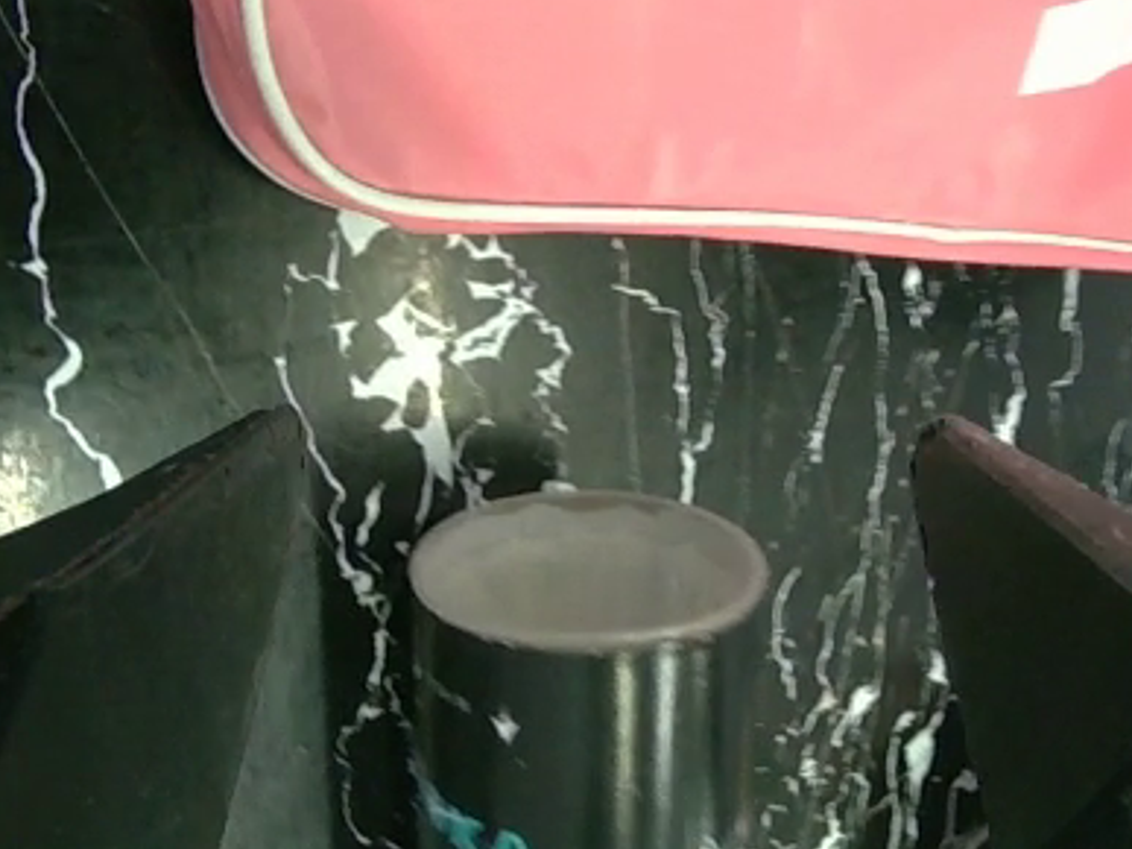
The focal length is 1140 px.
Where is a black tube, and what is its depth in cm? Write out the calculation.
Position in the image: (586, 619)
Edge pixels: (416, 737), (741, 737)
Size in the image = 741 - 416 = 325 px
Real size ≈ 5.9 cm
Distance = focal length * real size / size in the image = 1140 * 5.9 / 325 = 20.7 cm
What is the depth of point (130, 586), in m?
0.099
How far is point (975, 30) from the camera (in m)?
0.286
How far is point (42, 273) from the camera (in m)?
0.176
